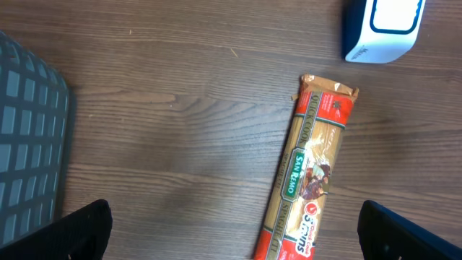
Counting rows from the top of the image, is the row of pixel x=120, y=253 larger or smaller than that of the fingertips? larger
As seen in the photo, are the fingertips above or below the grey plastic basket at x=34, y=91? below
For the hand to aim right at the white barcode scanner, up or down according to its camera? up
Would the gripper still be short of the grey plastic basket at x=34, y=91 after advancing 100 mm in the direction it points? yes
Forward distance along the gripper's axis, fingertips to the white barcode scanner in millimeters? 311
